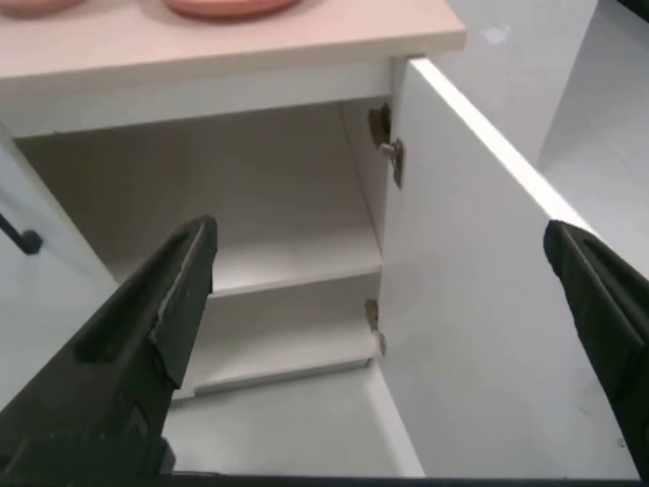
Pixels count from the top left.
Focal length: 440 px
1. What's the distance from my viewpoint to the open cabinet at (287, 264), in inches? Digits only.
25.8
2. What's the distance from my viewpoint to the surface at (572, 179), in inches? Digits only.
50.6
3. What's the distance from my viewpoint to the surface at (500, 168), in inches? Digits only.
11.5
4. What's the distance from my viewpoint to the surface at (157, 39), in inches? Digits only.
14.3
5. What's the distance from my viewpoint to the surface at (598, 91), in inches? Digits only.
60.5
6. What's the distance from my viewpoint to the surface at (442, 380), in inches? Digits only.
19.8
